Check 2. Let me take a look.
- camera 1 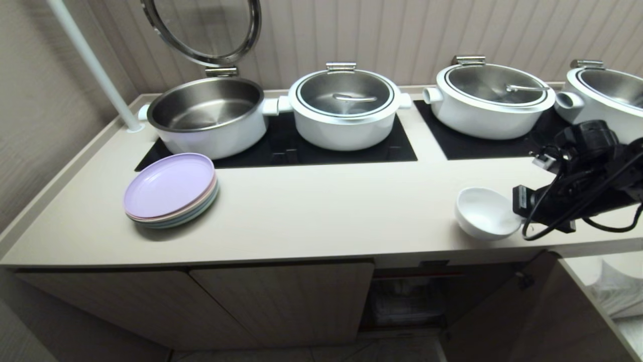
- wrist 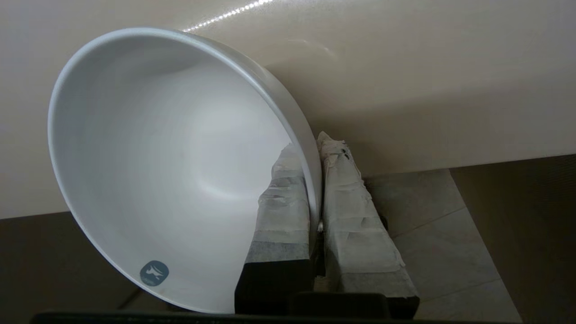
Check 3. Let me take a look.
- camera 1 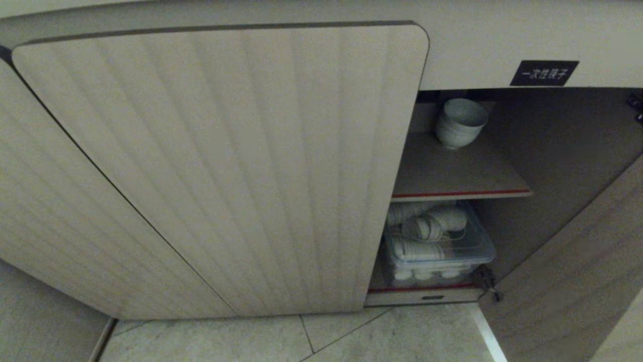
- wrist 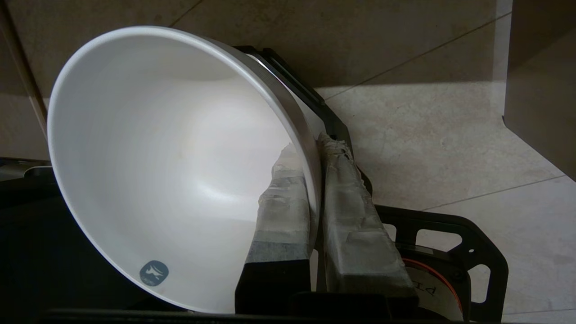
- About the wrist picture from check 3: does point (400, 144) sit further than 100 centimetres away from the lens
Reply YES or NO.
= NO
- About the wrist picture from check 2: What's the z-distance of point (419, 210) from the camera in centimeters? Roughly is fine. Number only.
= 109
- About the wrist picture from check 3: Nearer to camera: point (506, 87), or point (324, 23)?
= point (506, 87)
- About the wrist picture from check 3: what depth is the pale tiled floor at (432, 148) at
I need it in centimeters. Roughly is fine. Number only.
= 62
